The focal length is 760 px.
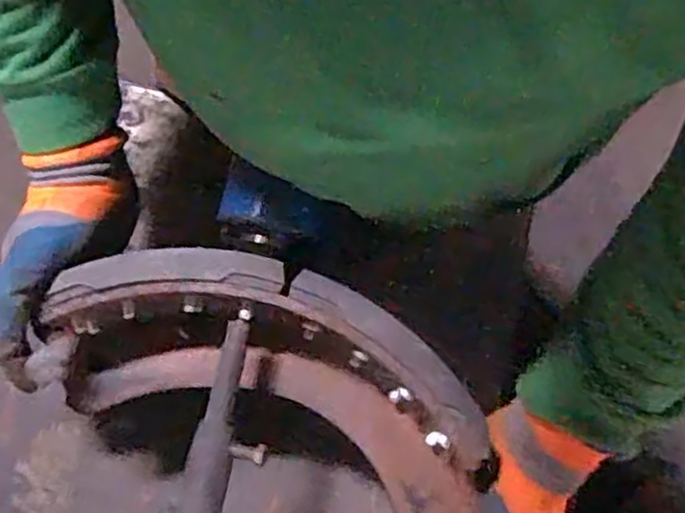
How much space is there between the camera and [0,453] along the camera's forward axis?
0.606m

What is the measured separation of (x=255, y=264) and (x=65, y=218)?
0.378 ft

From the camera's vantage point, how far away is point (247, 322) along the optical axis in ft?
1.523

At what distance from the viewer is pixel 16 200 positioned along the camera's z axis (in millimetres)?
1289

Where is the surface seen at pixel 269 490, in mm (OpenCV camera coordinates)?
(-60, 187, 612)

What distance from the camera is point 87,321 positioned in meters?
0.468

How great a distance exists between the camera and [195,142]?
0.673 metres

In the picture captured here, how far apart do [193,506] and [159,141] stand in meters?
0.343

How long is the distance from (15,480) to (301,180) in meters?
0.377

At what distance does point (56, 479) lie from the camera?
601 mm

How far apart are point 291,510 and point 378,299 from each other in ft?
0.801

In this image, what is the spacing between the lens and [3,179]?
128.8 cm

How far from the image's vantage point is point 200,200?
0.675 m

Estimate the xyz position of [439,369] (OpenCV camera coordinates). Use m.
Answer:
(0.056, 0.065, 0.448)

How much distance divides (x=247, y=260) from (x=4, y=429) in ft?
0.998

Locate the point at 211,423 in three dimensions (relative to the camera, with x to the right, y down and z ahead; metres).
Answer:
(-0.079, 0.100, 0.453)

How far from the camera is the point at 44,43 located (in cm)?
41.3
